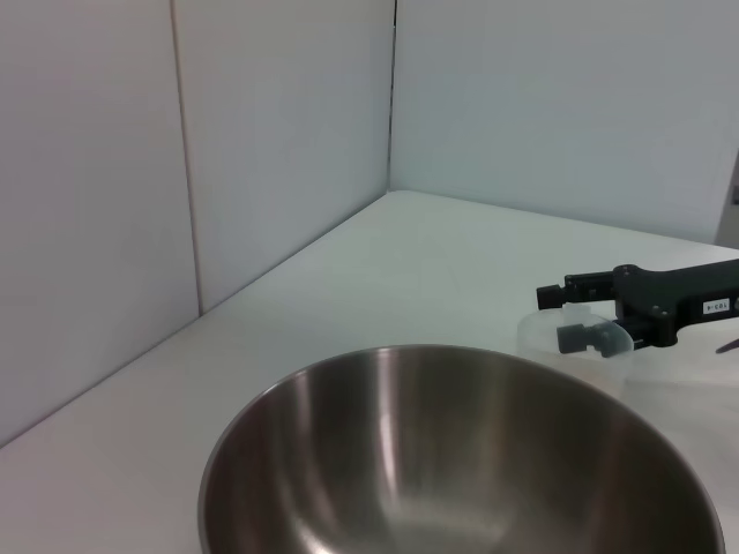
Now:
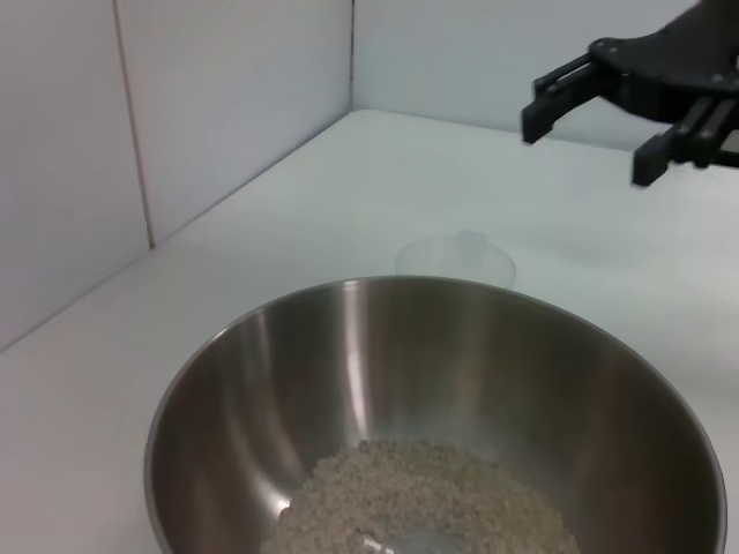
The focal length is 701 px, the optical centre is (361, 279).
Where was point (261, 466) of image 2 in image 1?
[302, 515]
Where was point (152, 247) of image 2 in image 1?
[202, 315]
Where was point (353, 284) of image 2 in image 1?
[386, 351]
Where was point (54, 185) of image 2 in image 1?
[123, 257]
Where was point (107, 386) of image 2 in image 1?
[160, 440]
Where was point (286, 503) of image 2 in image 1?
[321, 553]
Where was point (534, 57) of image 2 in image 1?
[559, 146]
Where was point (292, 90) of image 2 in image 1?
[334, 173]
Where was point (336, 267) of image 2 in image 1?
[371, 336]
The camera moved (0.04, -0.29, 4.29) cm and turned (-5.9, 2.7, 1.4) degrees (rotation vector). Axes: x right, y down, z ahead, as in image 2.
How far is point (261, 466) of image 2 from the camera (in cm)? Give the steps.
Same point in image 1: (302, 515)
Lens distortion: small
Without the rotation = (302, 515) rotated by (5.9, -2.7, -1.4) degrees = (276, 440)
Shift in y = 440 - 466 = -26 px
Pixels from centre = 440 - 279 = 161 px
Depth = (focal length × move down - pixels from centre × move ahead) / shift = (701 × (-0.29) - 161 × 4.29) / (-26) = (-203.29 - 690.69) / (-26) = -893.98 / (-26) = 34.4 cm
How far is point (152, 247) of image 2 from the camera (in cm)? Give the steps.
Same point in image 1: (202, 315)
Lens distortion: small
Without the rotation = (202, 315) rotated by (5.9, -2.7, -1.4) degrees = (167, 247)
Shift in x = 167 - 152 = 15 px
Pixels from centre = 167 - 361 = -194 px
Depth = (focal length × move right - pixels from centre × move ahead) / shift = (701 × 0.04 - (-194) × 4.29) / 15 = (28.04 - (-832.26)) / 15 = 860.3 / 15 = 57.4 cm
